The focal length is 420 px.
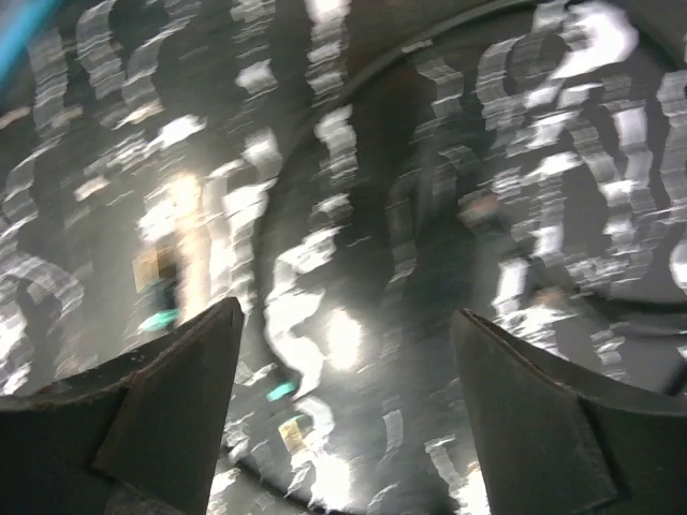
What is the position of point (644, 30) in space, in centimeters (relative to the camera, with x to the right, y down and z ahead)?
(13.9, -10.8, 19.4)

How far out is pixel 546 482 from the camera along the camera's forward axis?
7.9cm

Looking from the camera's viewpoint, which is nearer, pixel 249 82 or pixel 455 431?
pixel 249 82

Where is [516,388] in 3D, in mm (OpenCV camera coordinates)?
(37, 28, 92)

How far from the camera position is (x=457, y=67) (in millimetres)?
199

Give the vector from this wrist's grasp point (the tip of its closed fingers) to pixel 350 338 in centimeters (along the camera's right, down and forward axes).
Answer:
(0.3, 2.3, 8.5)

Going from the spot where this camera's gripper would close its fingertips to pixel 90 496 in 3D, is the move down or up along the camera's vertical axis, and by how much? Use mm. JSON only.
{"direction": "down", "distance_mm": 19}

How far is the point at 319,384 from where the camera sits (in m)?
0.242

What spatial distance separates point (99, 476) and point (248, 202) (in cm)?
16.3

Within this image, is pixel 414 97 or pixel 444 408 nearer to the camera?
pixel 414 97

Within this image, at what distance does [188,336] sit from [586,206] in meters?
0.201

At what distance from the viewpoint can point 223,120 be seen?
8.14 inches

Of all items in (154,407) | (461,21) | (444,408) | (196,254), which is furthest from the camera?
(444,408)

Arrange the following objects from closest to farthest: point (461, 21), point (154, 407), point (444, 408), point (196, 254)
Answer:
point (154, 407)
point (461, 21)
point (196, 254)
point (444, 408)

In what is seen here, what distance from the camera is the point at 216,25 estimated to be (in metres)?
0.196

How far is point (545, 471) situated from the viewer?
80 mm

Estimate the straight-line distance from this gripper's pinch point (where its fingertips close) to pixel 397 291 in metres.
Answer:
0.083

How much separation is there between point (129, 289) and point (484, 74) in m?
0.215

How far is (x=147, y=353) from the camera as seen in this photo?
97 millimetres

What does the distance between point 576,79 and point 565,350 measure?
0.142 meters

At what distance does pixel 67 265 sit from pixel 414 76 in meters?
0.207

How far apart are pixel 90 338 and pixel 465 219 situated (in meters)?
0.218

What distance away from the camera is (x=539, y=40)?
19.6 cm

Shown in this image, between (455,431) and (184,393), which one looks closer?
(184,393)

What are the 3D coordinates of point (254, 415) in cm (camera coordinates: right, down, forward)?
(-5.5, 9.1, 24.8)

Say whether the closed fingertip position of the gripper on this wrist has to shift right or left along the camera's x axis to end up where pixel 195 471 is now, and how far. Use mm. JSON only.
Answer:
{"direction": "left", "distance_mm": 39}

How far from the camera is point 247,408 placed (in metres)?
0.246
